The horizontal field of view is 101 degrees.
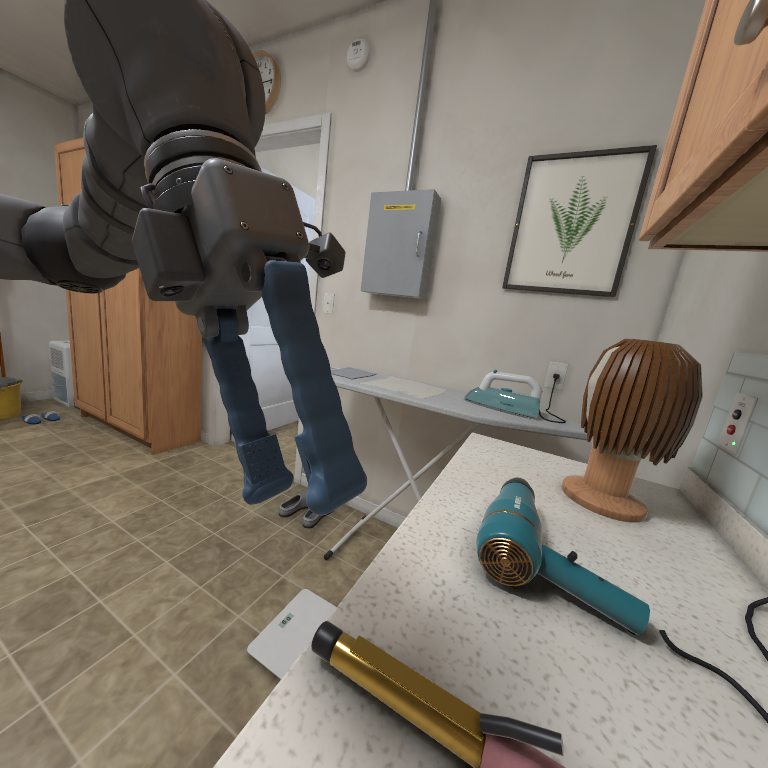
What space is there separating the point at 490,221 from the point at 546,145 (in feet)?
1.071

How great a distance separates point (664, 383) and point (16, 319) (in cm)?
425.0

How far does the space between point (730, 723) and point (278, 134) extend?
2.530 metres

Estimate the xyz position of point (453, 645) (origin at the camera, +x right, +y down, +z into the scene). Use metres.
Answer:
(0.071, 0.266, 0.321)

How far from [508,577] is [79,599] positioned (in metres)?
1.616

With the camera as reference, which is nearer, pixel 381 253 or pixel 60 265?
pixel 60 265

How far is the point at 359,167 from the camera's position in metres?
1.643

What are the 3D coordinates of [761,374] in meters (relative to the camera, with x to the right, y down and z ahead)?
(0.707, -0.018, 0.591)

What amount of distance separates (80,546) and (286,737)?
70.79 inches

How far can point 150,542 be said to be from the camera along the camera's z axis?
4.866 feet

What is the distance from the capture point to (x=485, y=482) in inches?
26.38

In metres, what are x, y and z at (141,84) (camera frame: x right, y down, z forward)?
(-0.122, -0.151, 0.159)

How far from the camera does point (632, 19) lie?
3.636ft

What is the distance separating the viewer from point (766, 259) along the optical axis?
2.172 feet

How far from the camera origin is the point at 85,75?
0.561ft

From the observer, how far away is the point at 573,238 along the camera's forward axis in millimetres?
1261

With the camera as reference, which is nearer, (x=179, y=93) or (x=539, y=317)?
(x=179, y=93)

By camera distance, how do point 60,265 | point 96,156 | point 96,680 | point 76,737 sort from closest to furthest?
point 96,156, point 60,265, point 76,737, point 96,680

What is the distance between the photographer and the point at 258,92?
0.205 meters

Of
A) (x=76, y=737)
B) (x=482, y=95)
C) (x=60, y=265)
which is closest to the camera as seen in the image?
(x=60, y=265)

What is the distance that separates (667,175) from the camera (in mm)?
518

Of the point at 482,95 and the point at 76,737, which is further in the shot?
the point at 482,95

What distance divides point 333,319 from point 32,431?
8.146 feet
